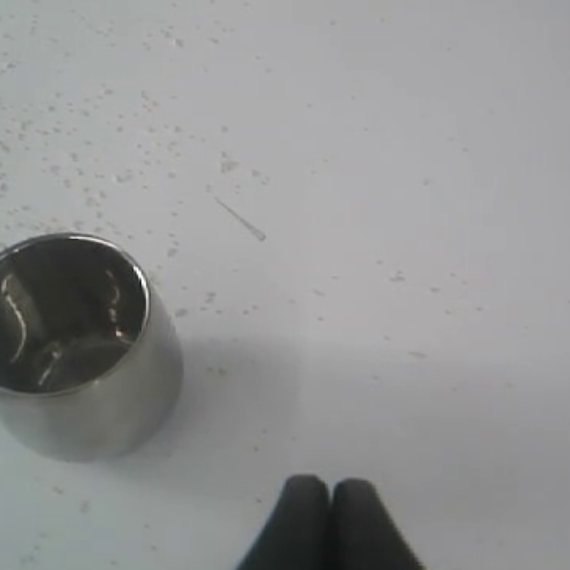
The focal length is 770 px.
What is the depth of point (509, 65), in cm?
48.4
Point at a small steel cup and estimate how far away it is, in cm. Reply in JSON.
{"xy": [65, 330], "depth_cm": 35.9}
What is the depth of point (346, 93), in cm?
47.2
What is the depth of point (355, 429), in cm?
36.0
